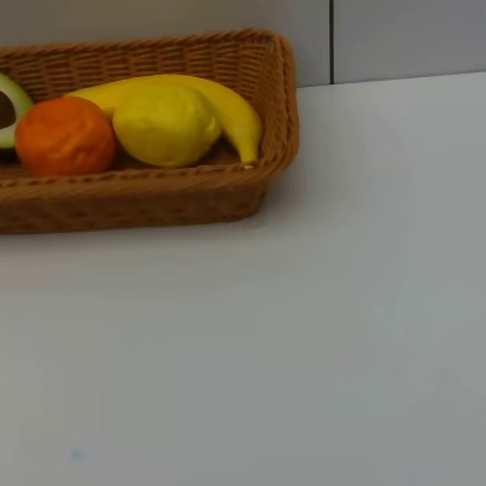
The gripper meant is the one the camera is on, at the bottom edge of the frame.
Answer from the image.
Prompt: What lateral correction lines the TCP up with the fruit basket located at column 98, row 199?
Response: left by 10.9 cm

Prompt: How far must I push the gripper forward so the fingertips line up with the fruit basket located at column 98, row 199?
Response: 39.5 cm

